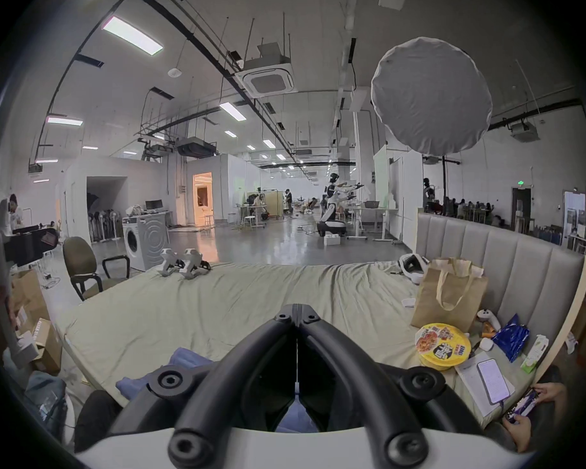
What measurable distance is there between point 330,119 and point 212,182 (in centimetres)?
573.8

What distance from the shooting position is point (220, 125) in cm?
676.0

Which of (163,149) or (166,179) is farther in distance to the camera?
(166,179)

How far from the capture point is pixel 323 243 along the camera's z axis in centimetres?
388.6

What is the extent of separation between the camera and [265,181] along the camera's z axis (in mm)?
7785

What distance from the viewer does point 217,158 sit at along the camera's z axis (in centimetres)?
686.3

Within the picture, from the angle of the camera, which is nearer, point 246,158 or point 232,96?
point 232,96

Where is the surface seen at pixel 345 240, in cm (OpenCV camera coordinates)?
(118.4, 14.1, 404.0)

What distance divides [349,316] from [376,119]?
6840 mm

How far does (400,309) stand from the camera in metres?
0.627

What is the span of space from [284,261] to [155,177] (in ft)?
23.344

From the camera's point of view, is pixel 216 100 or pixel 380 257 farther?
pixel 216 100

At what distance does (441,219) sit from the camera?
2.619 feet

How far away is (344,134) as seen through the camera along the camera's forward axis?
21.915 feet

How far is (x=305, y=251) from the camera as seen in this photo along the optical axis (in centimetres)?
341.3

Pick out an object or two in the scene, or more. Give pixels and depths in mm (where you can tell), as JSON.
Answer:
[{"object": "bowl", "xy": [443, 347]}, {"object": "headset", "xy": [413, 266], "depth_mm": 925}, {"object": "crumpled shirt", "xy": [186, 358], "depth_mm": 398}, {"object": "paper bag", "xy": [445, 298], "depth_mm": 372}]

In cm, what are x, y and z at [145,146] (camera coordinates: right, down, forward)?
(-589.0, -347.0, 516.0)

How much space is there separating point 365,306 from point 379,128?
661.5 cm
